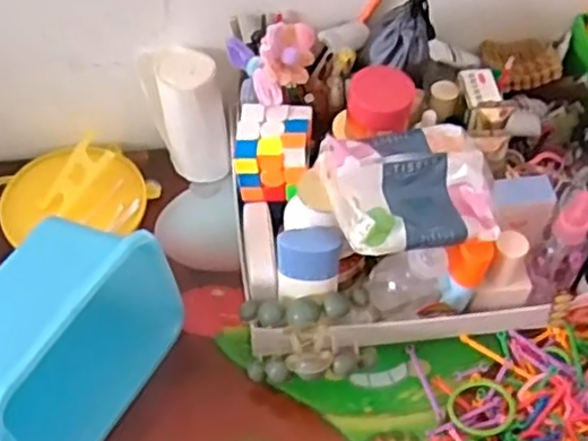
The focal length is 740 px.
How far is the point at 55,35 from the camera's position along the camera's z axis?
0.637 metres

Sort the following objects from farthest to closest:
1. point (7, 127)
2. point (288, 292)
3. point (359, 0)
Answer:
point (7, 127), point (359, 0), point (288, 292)

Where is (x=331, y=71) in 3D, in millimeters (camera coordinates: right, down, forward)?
(30, -119, 596)

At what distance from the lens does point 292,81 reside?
0.568 m

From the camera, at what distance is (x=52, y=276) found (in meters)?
0.502

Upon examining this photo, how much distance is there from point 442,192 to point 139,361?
0.834 ft

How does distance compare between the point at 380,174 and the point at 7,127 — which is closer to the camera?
the point at 380,174

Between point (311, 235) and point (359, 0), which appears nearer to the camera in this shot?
point (311, 235)

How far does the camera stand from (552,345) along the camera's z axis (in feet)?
1.953

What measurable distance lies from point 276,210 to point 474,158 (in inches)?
6.24

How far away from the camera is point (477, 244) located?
0.521 metres

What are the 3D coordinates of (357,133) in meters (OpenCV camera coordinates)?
(0.047, -0.064, 0.548)

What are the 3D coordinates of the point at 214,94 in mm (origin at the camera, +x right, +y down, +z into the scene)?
(-68, -108, 630)

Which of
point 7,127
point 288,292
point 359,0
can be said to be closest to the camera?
point 288,292

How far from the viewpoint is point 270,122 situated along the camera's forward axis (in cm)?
57.0

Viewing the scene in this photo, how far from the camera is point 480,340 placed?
59.2 centimetres

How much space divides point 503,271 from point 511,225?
0.036 meters

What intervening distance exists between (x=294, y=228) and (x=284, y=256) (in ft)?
0.093

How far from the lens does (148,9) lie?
1.980ft

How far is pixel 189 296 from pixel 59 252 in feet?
0.463

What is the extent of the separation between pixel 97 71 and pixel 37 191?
0.123 metres

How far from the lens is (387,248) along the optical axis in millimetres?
491
